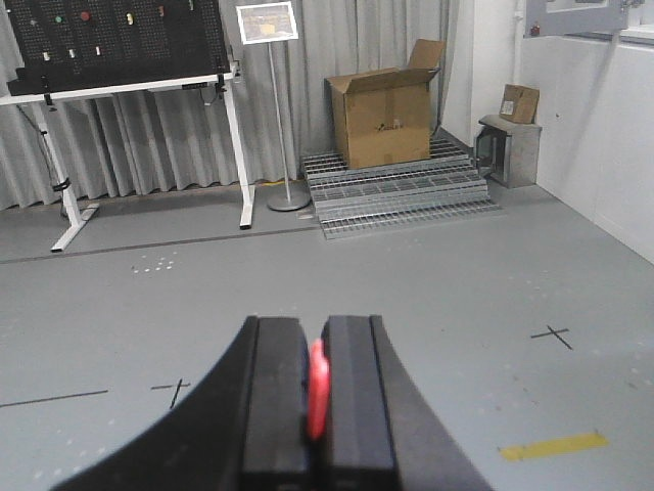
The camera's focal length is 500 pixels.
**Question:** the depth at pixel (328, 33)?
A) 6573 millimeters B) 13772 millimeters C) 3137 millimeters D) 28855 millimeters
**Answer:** C) 3137 millimeters

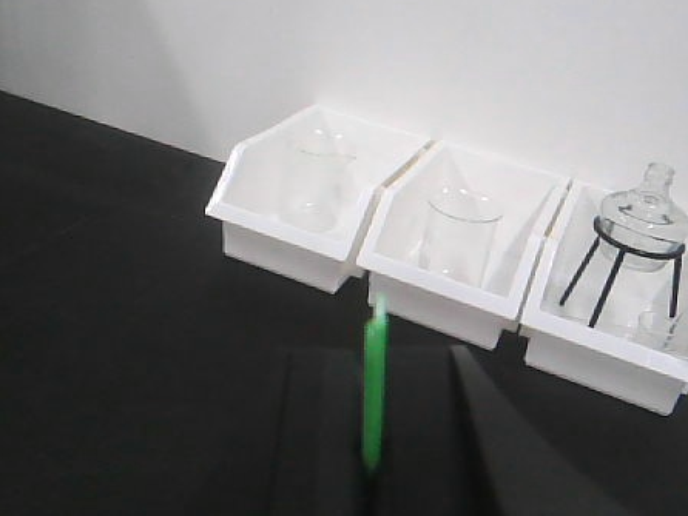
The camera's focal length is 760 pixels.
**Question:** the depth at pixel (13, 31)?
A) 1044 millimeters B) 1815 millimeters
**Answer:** A) 1044 millimeters

